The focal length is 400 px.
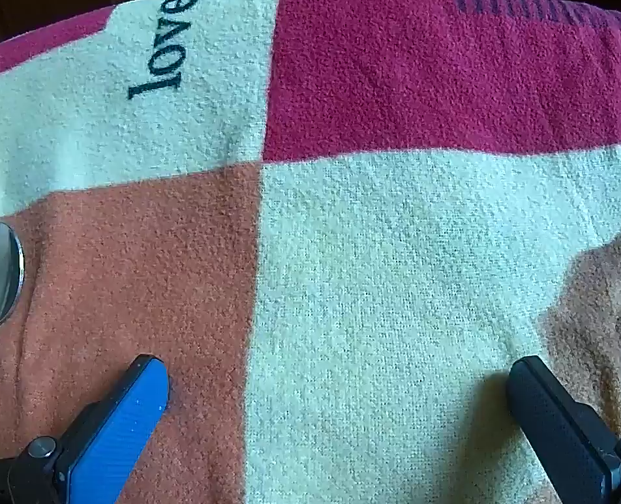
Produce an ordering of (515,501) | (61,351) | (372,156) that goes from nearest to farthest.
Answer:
(515,501) → (61,351) → (372,156)

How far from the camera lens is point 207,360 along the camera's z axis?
114 millimetres

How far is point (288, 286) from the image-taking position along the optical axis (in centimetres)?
12.6

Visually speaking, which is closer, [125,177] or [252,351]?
[252,351]

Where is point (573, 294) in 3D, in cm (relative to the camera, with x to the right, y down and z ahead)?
(9.0, 1.5, 11.7)

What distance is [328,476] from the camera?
0.094m

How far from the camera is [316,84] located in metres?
0.147

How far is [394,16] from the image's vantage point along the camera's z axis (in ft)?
0.491

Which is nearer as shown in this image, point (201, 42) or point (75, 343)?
point (75, 343)

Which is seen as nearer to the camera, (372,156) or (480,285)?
(480,285)

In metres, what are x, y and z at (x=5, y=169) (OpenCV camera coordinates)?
(-0.152, -0.040, 0.155)

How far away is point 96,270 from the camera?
0.131 m

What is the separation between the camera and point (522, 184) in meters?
0.137

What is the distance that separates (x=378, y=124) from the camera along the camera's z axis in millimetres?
145

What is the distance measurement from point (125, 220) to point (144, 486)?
9.3 centimetres

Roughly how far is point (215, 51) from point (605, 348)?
18.6cm

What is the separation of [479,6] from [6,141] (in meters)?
0.240

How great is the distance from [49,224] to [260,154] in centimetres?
9.2

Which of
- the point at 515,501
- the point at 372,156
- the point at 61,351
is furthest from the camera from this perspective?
the point at 372,156

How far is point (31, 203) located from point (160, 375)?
10.7 centimetres

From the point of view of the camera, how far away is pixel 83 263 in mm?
132

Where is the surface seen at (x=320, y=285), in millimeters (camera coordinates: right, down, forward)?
(3, 10, 125)
